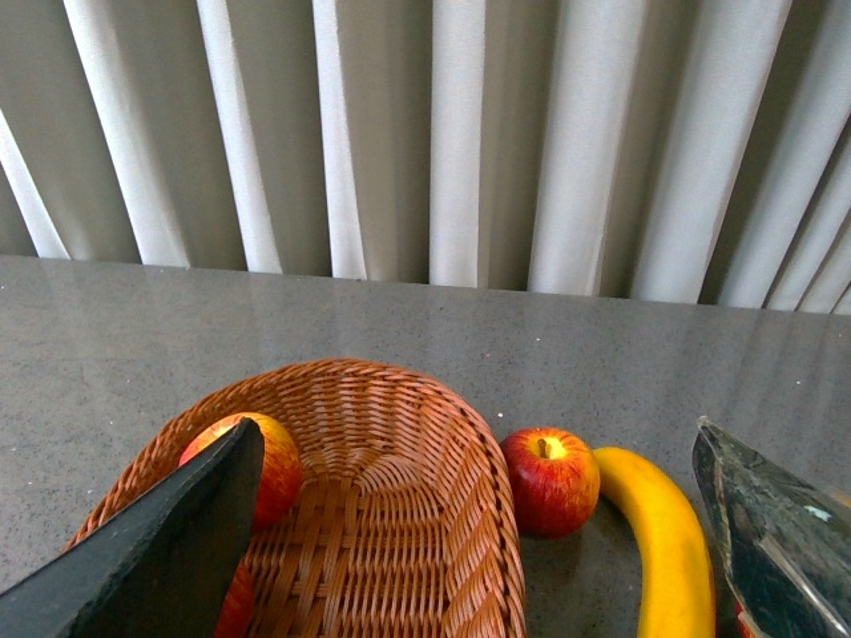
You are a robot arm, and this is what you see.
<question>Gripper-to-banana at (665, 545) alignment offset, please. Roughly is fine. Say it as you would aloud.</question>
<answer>Fourteen centimetres to the right and twenty-one centimetres down</answer>
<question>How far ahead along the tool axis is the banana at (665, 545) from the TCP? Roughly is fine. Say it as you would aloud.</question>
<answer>Thirteen centimetres</answer>
